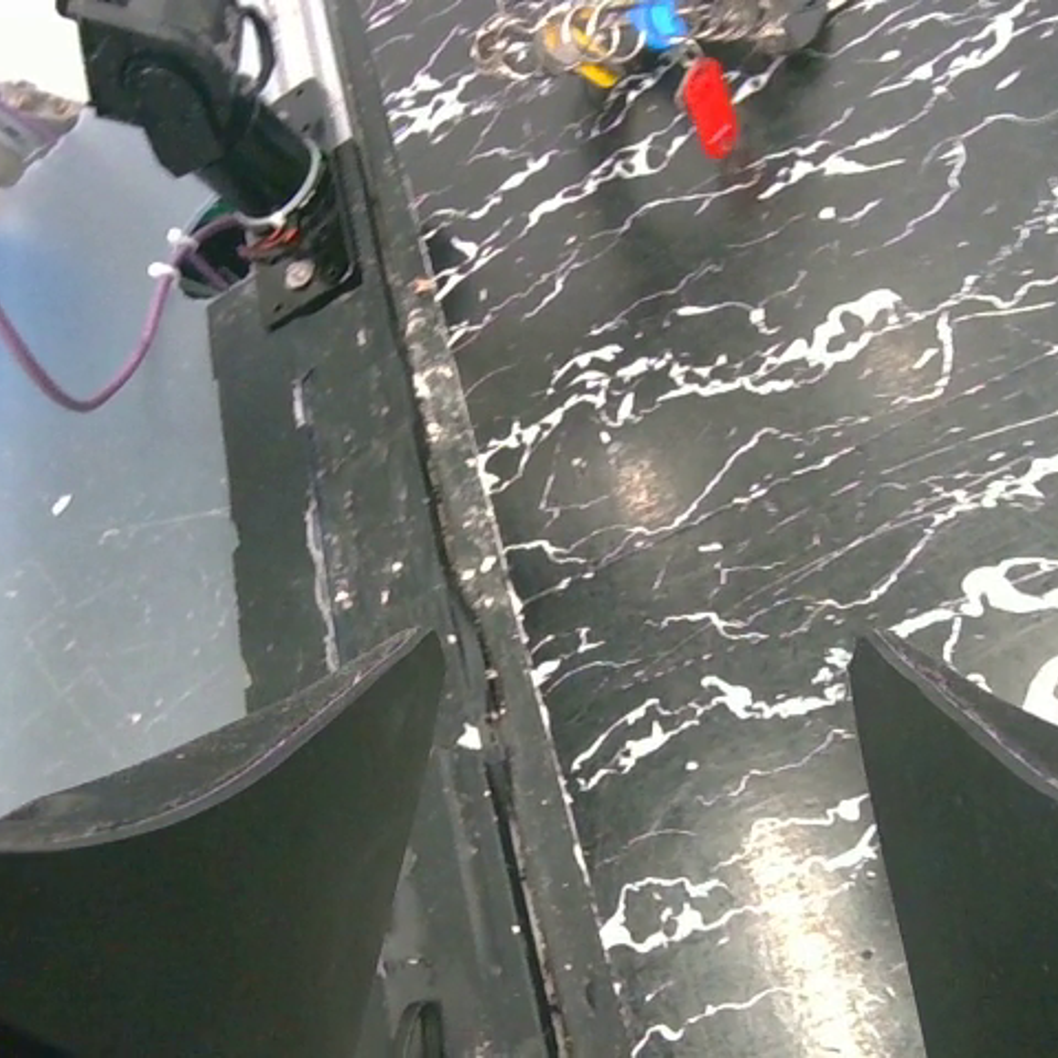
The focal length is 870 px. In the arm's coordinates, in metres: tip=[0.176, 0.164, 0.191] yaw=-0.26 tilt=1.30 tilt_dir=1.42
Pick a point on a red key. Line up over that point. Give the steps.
Red key: at (704, 87)
Going straight down, the gripper lands at: (836, 787)
Error right in the picture ≈ -0.027 m
Error up in the picture ≈ 0.317 m
Picture right, in the arm's axes = (cos(yaw), sin(yaw)) = (cos(-0.26), sin(-0.26)) = (0.966, -0.257)
Picture up, in the arm's axes = (-sin(yaw), cos(yaw)) = (0.257, 0.966)
Move = error right × picture right + error up × picture up = -0.027 × (0.966, -0.257) + 0.317 × (0.257, 0.966) = (0.055, 0.313) m
New position = tip + move = (0.176, 0.164) + (0.055, 0.313) = (0.231, 0.477) m
Distance to move = √(0.055² + 0.313²) = 0.318 m
Lined up before the move (within 0.02 m)? 0.318 ≥ 0.02, so no
